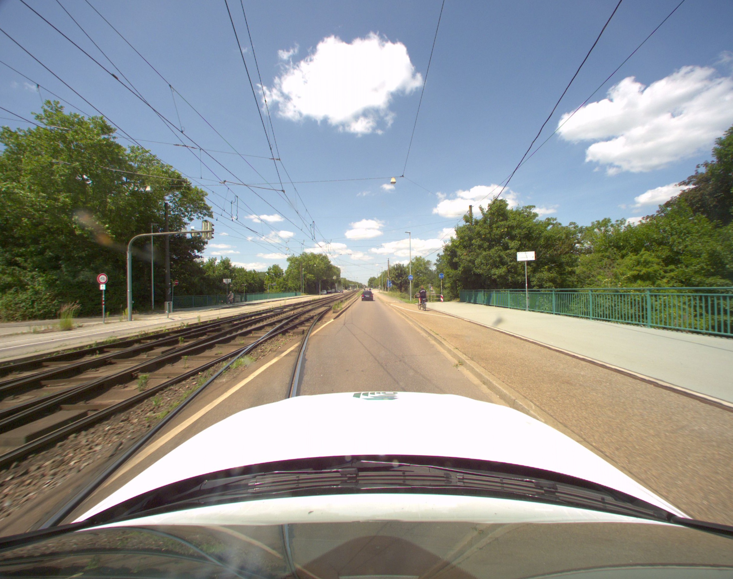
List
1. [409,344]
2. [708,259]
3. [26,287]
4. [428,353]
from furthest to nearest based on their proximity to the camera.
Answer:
[26,287], [708,259], [409,344], [428,353]

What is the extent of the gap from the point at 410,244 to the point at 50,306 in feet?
112

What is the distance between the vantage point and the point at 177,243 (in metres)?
32.3

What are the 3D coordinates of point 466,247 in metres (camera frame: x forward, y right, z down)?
(27.85, 9.65, -4.01)

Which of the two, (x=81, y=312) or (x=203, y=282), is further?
(x=203, y=282)

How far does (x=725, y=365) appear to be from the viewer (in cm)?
499

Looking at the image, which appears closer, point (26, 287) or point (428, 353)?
point (428, 353)

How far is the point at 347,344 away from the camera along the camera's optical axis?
7.57 meters

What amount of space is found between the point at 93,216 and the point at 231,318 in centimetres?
1781

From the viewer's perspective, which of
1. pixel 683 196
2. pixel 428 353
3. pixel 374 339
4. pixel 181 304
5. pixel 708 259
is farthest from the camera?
pixel 181 304

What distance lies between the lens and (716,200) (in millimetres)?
20642

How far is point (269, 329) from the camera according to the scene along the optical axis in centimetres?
1137

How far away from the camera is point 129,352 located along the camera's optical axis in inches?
293

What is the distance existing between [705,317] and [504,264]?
12.0 m

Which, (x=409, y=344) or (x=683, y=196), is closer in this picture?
(x=409, y=344)

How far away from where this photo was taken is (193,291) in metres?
36.4

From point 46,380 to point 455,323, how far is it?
1173 centimetres

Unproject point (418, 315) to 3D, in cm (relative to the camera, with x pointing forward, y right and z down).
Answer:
(1534, 262, 150)

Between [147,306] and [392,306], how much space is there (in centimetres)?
2463

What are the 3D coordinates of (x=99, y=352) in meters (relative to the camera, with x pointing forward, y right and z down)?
(7.93, -7.88, 1.86)

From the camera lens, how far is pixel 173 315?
73.7ft

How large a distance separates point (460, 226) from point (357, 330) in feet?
63.3

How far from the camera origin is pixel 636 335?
7958 mm
